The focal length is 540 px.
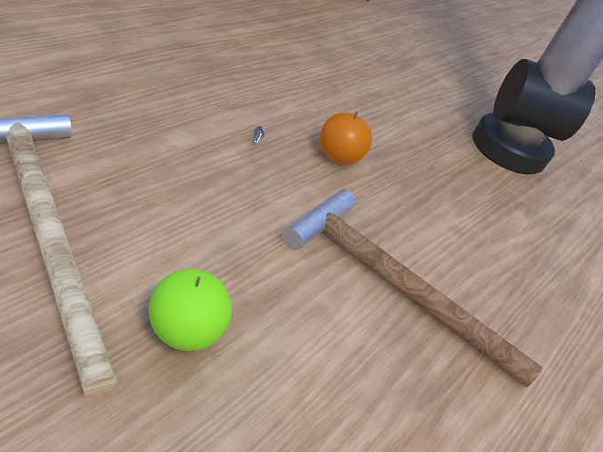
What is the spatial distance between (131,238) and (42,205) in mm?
87

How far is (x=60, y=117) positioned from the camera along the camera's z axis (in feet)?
1.93

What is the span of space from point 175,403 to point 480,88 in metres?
0.86

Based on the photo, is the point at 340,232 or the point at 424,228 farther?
the point at 424,228

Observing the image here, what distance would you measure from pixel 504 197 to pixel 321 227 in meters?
0.33

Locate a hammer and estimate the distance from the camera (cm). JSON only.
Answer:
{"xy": [50, 236], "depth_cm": 47.0}

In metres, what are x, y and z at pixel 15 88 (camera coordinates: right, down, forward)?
(-0.349, -0.168, 0.643)

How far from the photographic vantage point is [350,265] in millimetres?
597

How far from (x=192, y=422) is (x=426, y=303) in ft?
0.88

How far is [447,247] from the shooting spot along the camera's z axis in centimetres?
67.1

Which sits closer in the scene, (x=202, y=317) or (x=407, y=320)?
(x=202, y=317)

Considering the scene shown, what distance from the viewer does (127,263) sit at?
19.95 inches

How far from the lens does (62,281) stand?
1.450 feet

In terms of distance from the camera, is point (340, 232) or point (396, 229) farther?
point (396, 229)

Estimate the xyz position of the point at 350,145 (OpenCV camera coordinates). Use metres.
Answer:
(0.061, -0.101, 0.689)

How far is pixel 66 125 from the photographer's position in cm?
58.9

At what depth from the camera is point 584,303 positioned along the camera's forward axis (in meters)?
0.67

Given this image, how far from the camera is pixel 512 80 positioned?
832 mm
